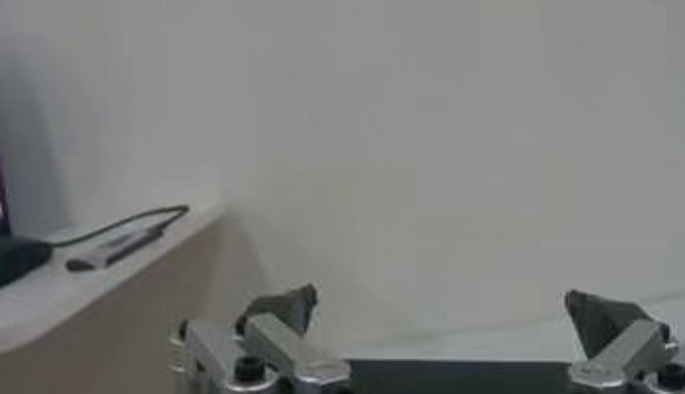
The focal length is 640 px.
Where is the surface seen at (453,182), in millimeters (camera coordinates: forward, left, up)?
(713, -126, 17)

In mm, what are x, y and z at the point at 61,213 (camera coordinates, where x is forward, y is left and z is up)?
(839, 343, -18)

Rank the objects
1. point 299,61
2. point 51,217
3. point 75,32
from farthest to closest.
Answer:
1. point 51,217
2. point 75,32
3. point 299,61

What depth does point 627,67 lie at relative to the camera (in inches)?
25.23

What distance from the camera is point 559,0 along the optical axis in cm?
64.2

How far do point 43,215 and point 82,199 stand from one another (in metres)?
0.06

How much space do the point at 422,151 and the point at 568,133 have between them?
162mm

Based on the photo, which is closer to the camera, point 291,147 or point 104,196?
point 291,147

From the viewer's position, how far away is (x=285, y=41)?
722 mm

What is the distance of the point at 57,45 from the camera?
2.590 feet

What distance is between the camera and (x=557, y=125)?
672mm

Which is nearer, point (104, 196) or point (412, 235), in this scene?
point (412, 235)

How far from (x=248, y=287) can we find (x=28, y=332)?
345 millimetres

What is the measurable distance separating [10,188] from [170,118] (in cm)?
23.6

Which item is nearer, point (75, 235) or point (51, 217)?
point (75, 235)

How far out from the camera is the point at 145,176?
799 millimetres

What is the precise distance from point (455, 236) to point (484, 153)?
0.335ft

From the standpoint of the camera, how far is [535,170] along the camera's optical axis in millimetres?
688

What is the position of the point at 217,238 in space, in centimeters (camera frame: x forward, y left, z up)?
(79.6, 14.6, -4.8)

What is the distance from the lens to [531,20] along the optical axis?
2.144 ft

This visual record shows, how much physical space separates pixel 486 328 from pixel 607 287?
14.4 centimetres

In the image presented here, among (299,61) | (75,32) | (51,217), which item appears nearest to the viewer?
(299,61)

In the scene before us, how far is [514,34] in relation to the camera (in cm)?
66.1
